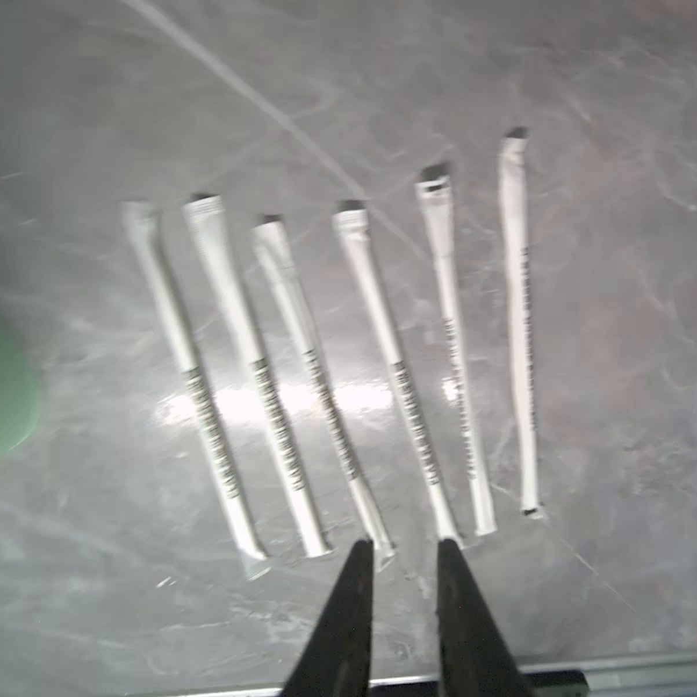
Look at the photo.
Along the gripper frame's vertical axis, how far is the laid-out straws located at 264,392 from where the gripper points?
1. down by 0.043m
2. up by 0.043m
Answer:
1
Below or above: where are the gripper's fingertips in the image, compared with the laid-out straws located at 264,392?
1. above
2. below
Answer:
2
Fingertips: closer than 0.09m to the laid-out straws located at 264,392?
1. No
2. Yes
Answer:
1
